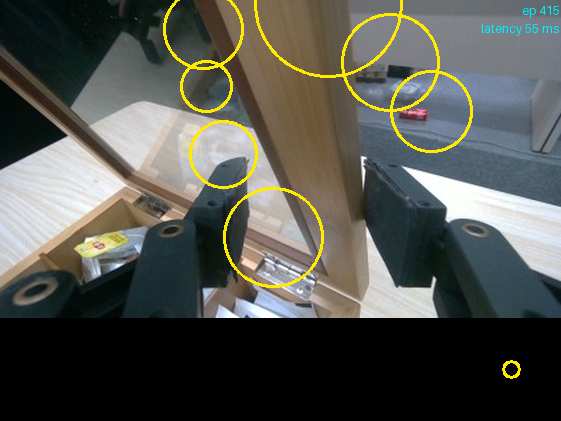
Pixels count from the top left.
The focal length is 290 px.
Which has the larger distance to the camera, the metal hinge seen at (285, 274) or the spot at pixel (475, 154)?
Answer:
spot at pixel (475, 154)
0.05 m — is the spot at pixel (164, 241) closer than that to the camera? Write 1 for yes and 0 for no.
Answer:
0
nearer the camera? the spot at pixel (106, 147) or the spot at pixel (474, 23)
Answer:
spot at pixel (106, 147)
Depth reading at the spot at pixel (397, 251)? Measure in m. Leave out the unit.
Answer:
0.077
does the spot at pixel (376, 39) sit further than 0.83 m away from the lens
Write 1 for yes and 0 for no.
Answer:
1
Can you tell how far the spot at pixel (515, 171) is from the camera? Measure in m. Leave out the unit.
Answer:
1.181
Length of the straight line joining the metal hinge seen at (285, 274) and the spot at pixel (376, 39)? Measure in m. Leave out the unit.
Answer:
1.409
